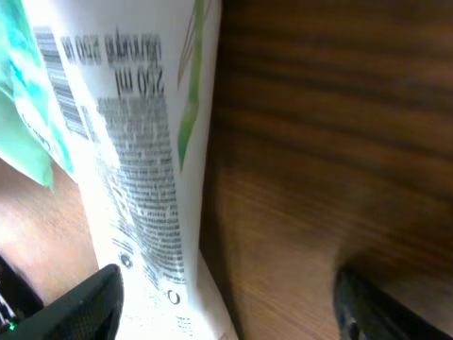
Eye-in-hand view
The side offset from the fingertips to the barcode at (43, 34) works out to 4 cm left.
